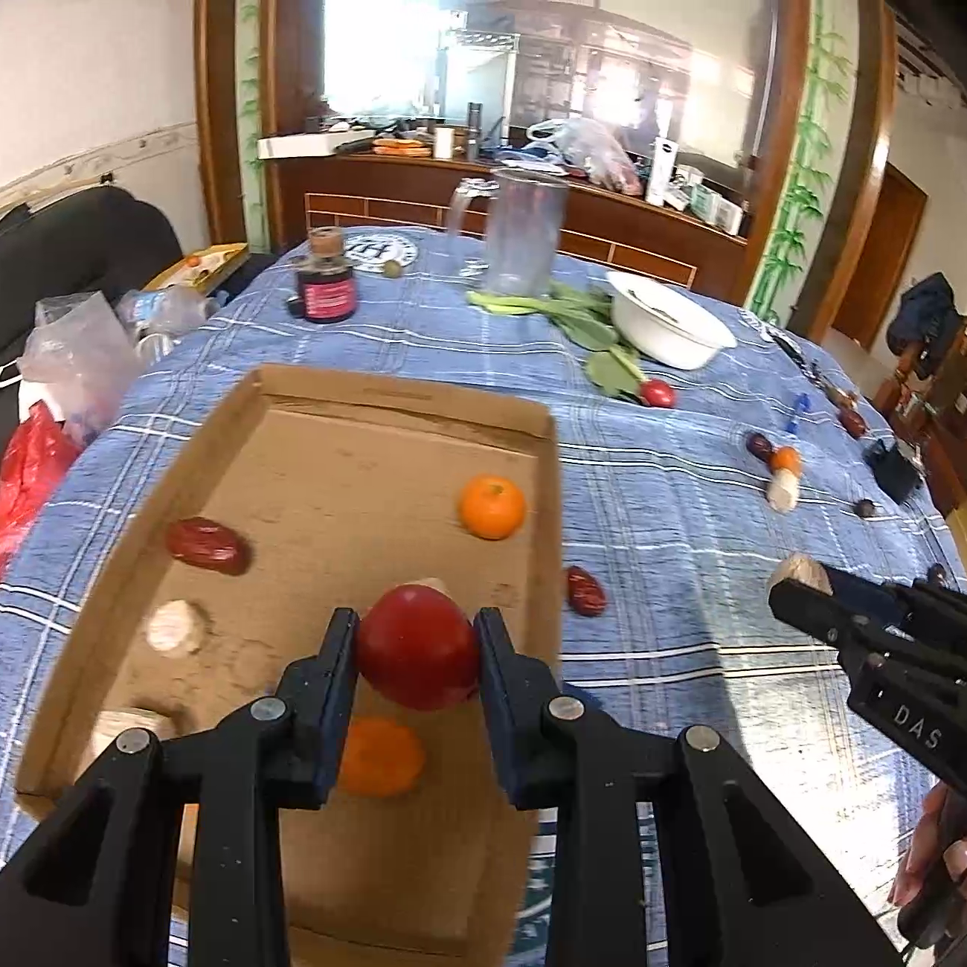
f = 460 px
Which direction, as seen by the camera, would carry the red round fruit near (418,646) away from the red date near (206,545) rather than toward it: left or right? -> right
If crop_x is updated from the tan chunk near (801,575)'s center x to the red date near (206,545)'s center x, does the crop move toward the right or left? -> left
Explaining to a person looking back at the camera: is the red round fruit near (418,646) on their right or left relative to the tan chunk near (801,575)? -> right
